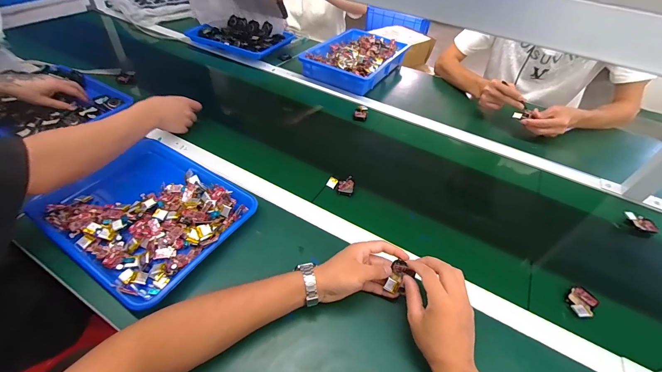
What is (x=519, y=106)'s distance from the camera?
0.756m

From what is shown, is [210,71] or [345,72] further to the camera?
[210,71]

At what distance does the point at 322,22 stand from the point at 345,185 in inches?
34.36

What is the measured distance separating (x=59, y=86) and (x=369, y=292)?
816 mm

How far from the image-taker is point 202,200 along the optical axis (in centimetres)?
53.8

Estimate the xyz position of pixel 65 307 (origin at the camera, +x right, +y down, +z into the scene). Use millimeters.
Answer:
(-521, 239, 585)

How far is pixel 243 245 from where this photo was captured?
0.521 m

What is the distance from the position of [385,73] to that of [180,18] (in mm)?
856

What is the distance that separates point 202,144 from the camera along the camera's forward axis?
0.863m

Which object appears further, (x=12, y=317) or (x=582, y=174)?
(x=582, y=174)

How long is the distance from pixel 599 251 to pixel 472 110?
1.566 feet

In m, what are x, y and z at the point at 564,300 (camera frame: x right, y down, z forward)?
(0.381, 0.187, 0.488)

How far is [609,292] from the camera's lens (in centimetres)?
71.8

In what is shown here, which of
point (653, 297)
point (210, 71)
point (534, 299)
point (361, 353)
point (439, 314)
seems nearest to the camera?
point (439, 314)

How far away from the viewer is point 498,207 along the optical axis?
1.076m

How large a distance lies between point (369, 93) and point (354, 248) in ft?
1.990

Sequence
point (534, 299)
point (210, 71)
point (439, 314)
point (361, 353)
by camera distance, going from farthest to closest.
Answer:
point (210, 71)
point (534, 299)
point (361, 353)
point (439, 314)

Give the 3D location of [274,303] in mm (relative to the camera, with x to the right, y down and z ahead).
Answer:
(-75, 156, 395)

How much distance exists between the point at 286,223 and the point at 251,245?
0.261ft

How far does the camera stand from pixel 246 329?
39.3 centimetres

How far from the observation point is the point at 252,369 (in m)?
0.387

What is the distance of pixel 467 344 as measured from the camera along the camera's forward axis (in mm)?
351
